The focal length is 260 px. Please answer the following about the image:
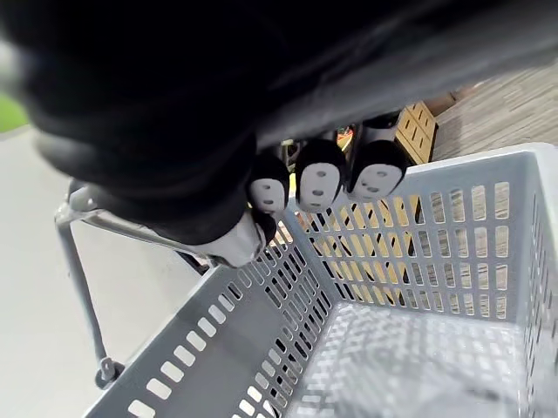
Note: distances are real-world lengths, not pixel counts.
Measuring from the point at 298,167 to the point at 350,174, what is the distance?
22mm

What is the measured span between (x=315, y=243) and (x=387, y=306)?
0.400ft

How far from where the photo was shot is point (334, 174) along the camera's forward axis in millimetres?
87

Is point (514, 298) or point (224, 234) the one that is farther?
point (514, 298)

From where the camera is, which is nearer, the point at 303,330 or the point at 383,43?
the point at 383,43

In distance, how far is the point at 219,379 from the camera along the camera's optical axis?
24.1 centimetres

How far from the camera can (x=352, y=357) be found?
0.309m

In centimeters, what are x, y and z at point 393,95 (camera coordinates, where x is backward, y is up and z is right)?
(-5.6, 2.6, 2.6)

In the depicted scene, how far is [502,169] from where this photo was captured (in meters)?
0.180

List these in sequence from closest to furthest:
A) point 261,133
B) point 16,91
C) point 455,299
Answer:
point 16,91, point 261,133, point 455,299

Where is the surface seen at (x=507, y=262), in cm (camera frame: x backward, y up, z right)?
(-21.9, -3.7, 19.8)

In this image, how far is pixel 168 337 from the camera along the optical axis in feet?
0.694

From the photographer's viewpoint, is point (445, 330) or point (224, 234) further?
point (445, 330)

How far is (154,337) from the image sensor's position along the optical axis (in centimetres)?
20.4

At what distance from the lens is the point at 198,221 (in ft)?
0.232

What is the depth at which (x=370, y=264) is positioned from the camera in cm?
31.1

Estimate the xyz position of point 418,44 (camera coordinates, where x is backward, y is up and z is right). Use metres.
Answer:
(-0.048, 0.032, 0.027)

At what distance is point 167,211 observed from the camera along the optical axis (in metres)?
0.065

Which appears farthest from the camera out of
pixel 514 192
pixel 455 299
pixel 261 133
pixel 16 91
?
pixel 455 299

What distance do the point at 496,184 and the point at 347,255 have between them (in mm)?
164

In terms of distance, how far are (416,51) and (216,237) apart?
6.8 centimetres

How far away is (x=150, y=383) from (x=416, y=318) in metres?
0.282

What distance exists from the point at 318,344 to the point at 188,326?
19.2 cm
